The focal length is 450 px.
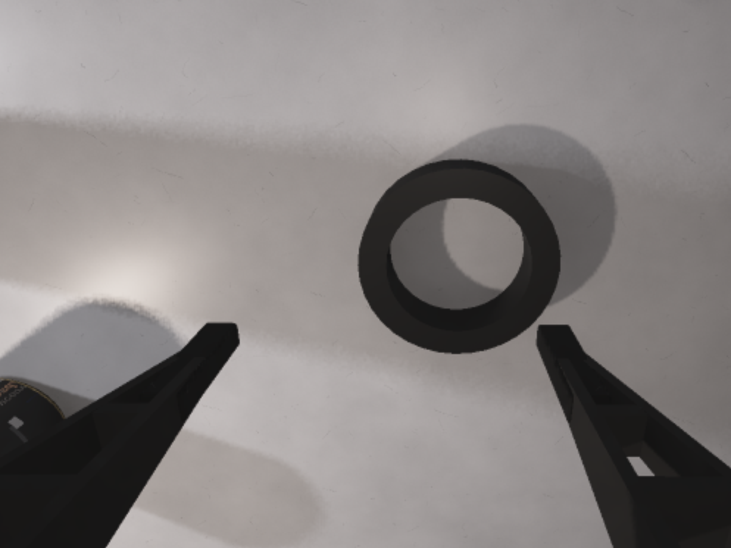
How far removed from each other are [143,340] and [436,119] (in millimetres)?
225

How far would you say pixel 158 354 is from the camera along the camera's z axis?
0.31 metres

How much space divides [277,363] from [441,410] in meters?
0.11

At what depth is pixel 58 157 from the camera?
10.41 inches

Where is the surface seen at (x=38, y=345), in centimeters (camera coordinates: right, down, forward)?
(-20.0, 4.3, 32.2)

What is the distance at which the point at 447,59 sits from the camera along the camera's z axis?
0.21 meters

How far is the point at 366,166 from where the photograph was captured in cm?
24.1

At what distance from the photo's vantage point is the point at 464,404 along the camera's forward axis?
0.30 meters

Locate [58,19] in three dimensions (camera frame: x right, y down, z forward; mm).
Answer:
(-147, -124, 233)

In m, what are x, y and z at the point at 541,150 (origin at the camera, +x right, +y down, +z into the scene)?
(0.093, -0.065, 0.222)

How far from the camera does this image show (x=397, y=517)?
350mm

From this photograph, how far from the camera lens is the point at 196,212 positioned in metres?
0.27

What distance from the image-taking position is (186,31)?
0.23 m

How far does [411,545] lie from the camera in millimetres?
361
